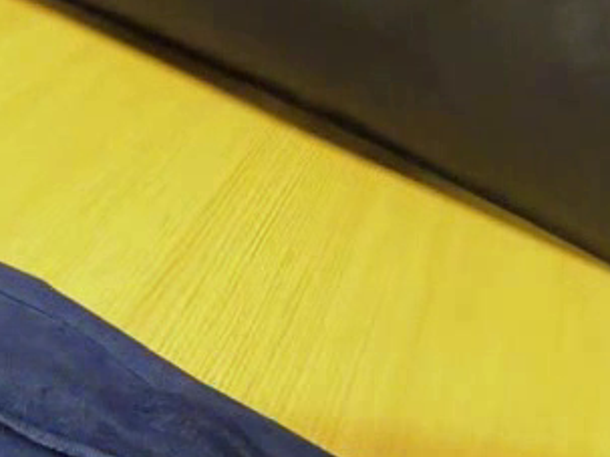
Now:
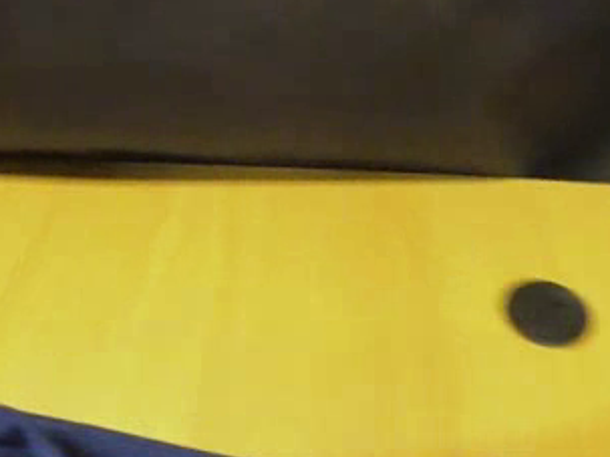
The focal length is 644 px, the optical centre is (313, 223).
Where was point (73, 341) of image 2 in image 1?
[259, 315]
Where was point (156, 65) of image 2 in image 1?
[441, 60]
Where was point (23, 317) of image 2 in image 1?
[208, 267]
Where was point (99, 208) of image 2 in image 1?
[309, 173]
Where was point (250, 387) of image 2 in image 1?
[426, 426]
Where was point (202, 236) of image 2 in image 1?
[407, 247]
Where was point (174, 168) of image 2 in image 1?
[388, 159]
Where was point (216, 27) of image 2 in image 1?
[522, 53]
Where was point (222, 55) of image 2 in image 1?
[510, 81]
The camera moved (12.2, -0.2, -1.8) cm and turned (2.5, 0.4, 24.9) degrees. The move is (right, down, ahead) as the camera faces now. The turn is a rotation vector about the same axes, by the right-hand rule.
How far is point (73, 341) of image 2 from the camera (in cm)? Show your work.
Match in image 1: (259, 315)
Lens distortion: too large to triangulate
Depth by eye ≈ 31.1 cm
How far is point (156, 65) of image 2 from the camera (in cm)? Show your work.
Match in image 1: (441, 60)
Lens distortion: too large to triangulate
Depth by eye ≈ 38.5 cm
